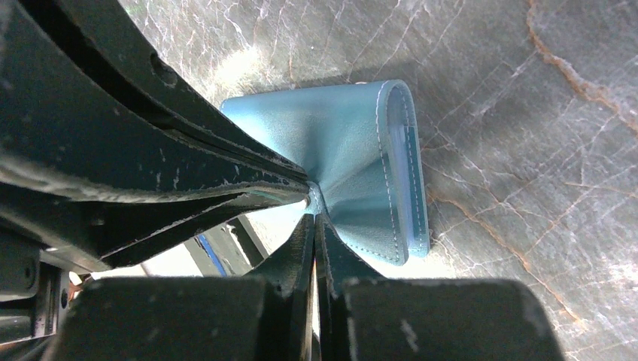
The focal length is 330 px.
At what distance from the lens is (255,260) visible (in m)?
0.26

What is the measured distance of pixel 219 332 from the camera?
30 mm

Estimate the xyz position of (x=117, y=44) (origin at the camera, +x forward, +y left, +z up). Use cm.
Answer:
(6.5, 4.1, 2.8)

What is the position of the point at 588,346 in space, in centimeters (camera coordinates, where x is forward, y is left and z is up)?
(11.2, -9.4, -5.7)

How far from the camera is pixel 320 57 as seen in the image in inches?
5.39

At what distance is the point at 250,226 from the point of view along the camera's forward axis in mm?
251

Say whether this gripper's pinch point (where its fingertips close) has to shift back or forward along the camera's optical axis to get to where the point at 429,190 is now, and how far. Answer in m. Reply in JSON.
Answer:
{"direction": "back", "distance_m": 0.021}

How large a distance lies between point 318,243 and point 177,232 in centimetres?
5.8

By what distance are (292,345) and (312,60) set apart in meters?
0.12

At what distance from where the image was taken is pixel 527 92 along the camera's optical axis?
0.307ft

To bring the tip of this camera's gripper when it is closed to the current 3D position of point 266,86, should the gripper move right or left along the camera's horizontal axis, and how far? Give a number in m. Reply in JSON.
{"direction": "left", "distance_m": 0.025}

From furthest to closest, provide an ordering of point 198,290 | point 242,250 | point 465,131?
point 242,250
point 465,131
point 198,290

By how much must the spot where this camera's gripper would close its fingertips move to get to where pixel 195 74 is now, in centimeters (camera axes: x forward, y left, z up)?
(5.7, 7.7, 8.6)

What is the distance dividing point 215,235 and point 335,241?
0.21 m

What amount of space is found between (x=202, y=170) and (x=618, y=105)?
109 mm

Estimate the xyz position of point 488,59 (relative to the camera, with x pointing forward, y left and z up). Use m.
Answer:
(0.097, -0.051, 0.037)

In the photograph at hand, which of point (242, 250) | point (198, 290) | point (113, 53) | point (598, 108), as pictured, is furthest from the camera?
point (242, 250)

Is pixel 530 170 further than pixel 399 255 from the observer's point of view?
No

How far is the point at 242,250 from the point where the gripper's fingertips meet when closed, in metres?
0.14

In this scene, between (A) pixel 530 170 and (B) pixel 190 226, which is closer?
(A) pixel 530 170

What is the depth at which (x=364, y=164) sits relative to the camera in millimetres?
117

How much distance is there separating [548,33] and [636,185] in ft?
0.15

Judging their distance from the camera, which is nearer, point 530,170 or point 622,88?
point 622,88

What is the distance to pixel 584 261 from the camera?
102 millimetres

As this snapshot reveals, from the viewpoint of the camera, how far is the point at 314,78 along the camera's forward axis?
0.472 ft

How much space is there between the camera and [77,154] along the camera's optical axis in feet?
0.16
